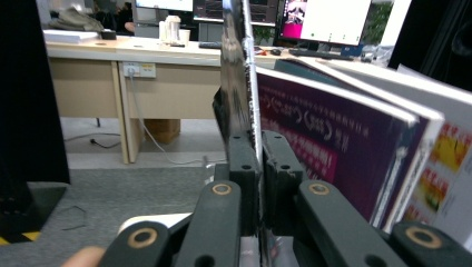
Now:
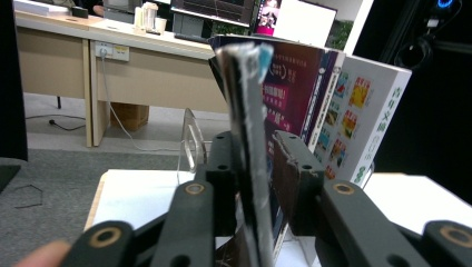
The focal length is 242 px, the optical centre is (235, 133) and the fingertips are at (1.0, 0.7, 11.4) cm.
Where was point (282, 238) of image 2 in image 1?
out of view
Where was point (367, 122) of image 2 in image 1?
[469, 199]
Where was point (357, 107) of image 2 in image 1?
[448, 168]
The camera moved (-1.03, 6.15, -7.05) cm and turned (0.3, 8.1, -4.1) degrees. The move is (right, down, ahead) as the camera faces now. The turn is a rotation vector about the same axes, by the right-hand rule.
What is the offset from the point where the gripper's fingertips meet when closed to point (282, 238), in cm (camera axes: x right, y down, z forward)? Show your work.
Match in image 1: out of view, so can't triangulate
Estimated depth ≈ 27.1 cm
Right of the camera = (x - centre x) · depth / focal length = (282 - 235) · 27.1 / 242 = 5.3 cm
Down from the camera = (y - centre y) · depth / focal length = (238 - 133) · 27.1 / 242 = 11.8 cm
Offset = (right, down, depth) - fingertips = (5.3, 11.8, 27.1) - (1.0, 0.7, 11.4) = (4.3, 11.1, 15.7) cm
Between the fingers? no
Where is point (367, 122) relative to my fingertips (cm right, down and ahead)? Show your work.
Match in image 1: (469, 199)
Lens distortion: small
Corrected for the turn = (469, 199) rotated by (-0.3, -8.1, 4.1) degrees = (406, 207)
Parallax in y = 207 - 122 = 85 px
Pixels from centre = 207 - 133 = 74 px
Depth = (focal length · move down - pixels from centre · move ahead) / parallax = (242 · 6.15 - 74 · (-7.05)) / 85 = (1488.3 - (-521.7)) / 85 = 2010 / 85 = 23.6 cm
Right of the camera = (x - centre x) · depth / focal length = (367 - 235) · 23.6 / 242 = 12.9 cm
Down from the camera = (y - centre y) · depth / focal length = (122 - 133) · 23.6 / 242 = -1.1 cm
Offset = (right, down, depth) - fingertips = (12.9, -1.1, 23.6) - (1.0, 0.7, 11.4) = (11.9, -1.8, 12.2) cm
Between the fingers? no
